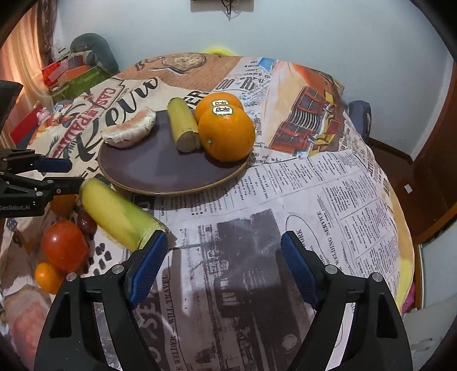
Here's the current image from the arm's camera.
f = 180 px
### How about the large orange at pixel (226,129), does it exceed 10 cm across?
no

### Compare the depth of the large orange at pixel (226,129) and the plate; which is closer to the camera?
the large orange

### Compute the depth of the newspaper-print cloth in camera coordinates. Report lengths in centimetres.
12.1 cm

